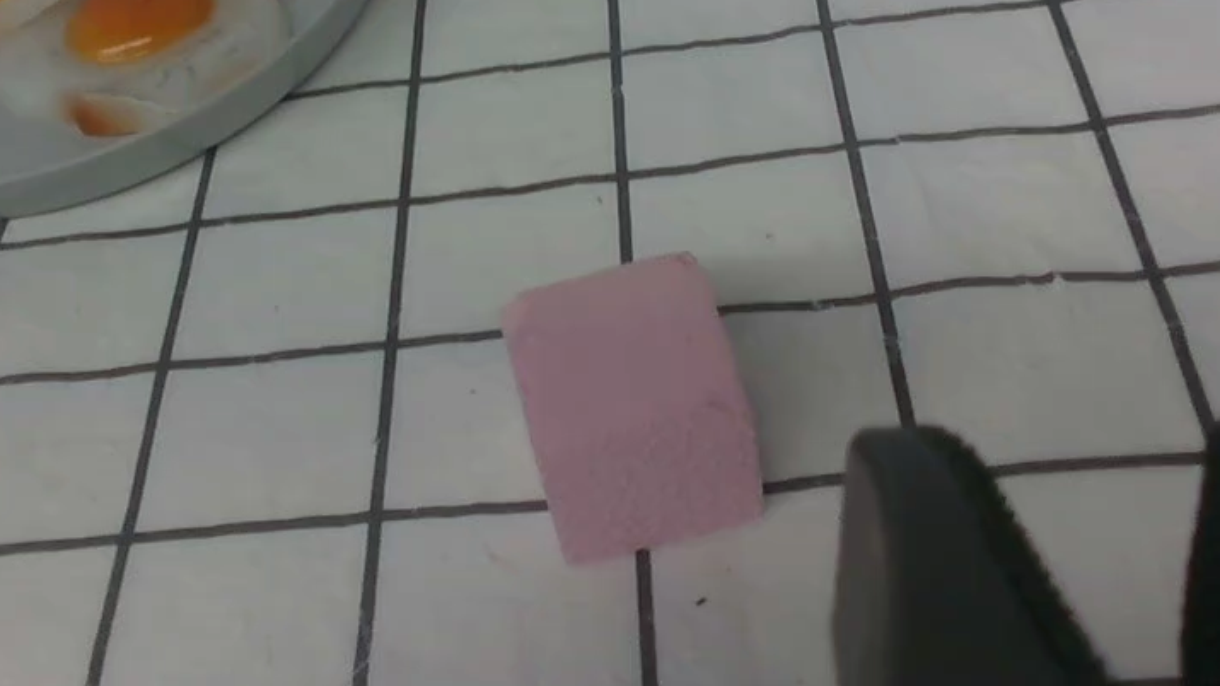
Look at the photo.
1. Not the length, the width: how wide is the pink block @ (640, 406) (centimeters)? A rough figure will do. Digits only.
4
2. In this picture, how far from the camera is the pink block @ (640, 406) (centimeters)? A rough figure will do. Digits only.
25
